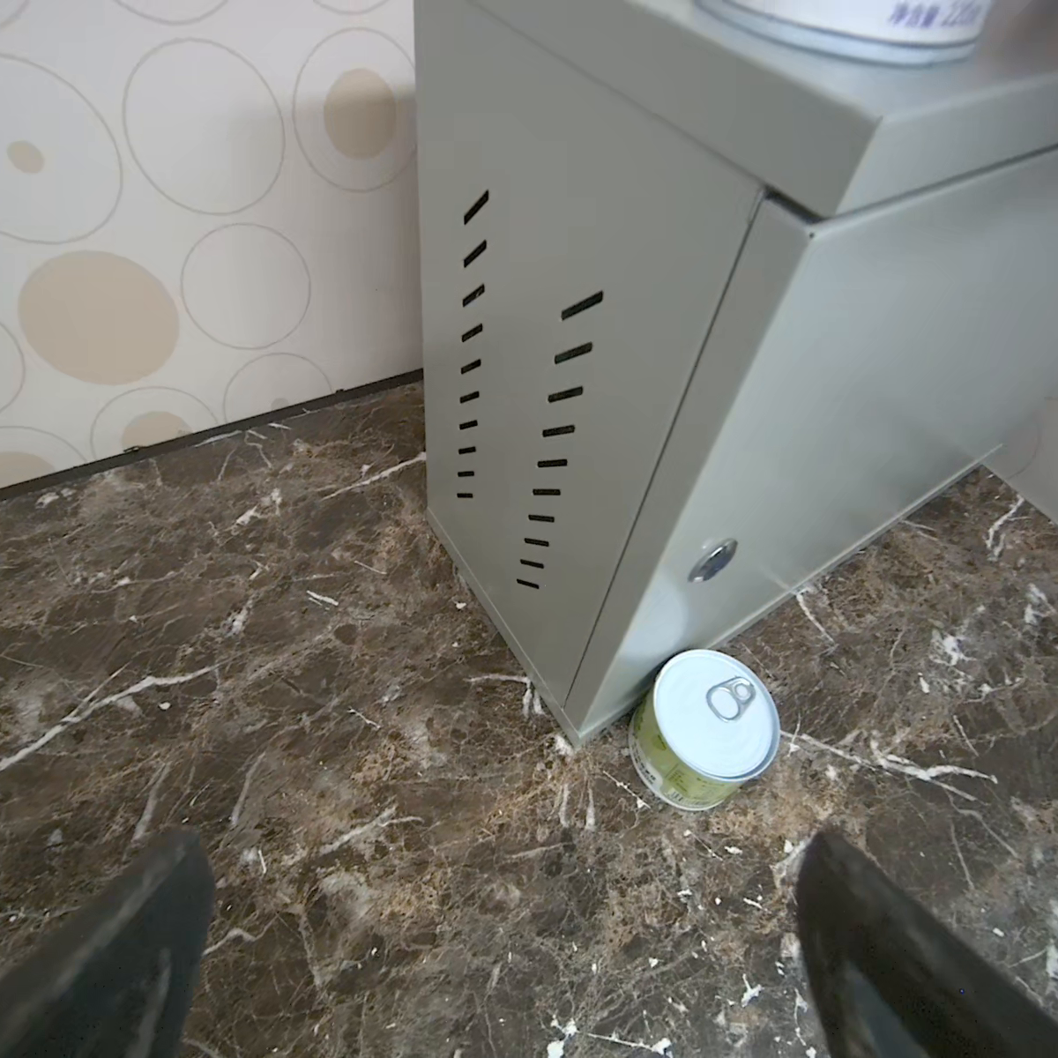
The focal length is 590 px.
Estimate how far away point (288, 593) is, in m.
0.445
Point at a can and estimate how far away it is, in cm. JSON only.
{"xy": [707, 721], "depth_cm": 35.1}
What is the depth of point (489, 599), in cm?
43.4
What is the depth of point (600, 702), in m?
0.353
